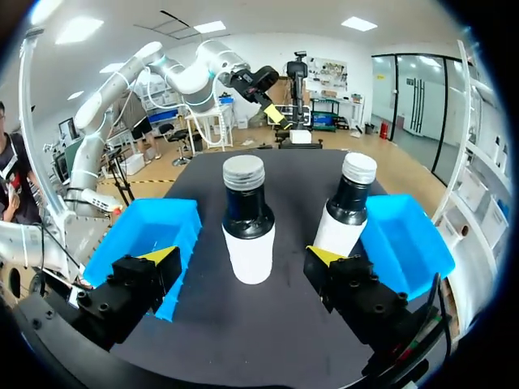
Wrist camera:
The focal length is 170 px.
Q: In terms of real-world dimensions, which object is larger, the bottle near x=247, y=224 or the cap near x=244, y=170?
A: the bottle
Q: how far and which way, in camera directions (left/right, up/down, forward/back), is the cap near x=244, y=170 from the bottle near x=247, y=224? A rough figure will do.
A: left 0 centimetres; up 5 centimetres; back 2 centimetres
